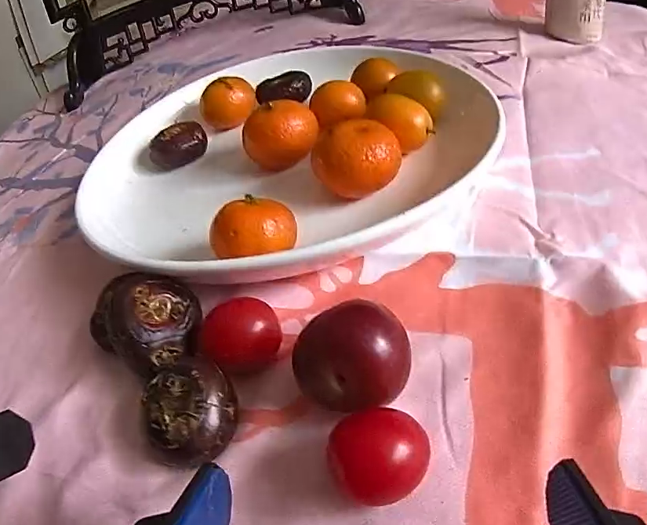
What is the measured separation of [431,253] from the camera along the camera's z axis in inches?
8.62

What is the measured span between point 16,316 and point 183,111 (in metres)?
0.192

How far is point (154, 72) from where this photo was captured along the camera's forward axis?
534 millimetres

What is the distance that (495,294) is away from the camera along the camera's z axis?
0.193 m

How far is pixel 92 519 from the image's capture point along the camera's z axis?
0.495 feet

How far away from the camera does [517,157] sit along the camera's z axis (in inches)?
10.43

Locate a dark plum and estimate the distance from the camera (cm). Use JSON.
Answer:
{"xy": [351, 354], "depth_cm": 14.9}

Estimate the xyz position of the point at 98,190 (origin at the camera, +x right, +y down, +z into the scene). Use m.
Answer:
(-0.141, -0.049, 0.277)

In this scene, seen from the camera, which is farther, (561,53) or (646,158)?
(561,53)

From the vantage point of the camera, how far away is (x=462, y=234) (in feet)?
0.738

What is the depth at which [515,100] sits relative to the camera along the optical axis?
0.319 m

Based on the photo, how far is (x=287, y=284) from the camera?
221mm

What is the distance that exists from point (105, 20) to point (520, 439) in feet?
2.205

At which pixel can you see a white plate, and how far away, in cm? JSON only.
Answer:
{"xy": [147, 220], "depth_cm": 27.4}

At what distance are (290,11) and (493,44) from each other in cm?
29.8

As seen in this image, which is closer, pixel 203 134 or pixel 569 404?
pixel 569 404

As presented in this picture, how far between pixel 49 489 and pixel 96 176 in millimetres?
193

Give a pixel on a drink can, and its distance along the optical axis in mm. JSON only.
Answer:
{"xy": [576, 1], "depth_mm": 396}

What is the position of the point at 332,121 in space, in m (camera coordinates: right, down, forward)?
(0.004, -0.088, 0.291)

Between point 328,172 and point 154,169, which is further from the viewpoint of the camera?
point 154,169
